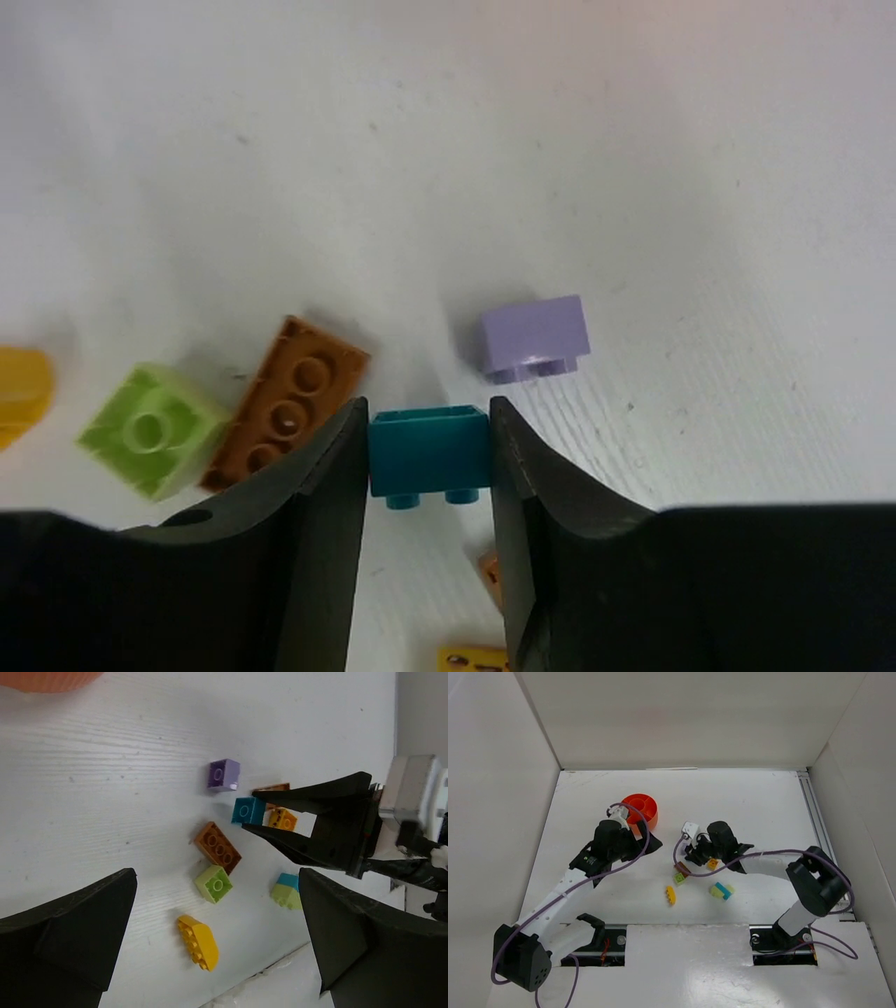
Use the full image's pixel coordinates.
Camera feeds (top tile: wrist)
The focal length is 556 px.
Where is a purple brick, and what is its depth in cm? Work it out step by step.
Pixel: (532, 338)
Endpoints: (482, 348), (586, 330)
Span in pixels = sqrt((586 - 482)**2 + (348 - 330)**2) = 106 px
Physical span ~ 3.3 cm
Depth = focal length * physical span / span in pixels = 556 * 3.3 / 106 = 17.3 cm
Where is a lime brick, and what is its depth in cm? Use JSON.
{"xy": [150, 427], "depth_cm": 17.4}
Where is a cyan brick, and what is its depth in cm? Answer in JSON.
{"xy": [428, 451], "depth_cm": 14.4}
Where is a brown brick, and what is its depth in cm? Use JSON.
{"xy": [287, 403], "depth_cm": 18.5}
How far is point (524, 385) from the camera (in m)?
0.202
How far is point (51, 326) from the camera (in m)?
0.195
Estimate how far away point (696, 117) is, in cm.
21.8
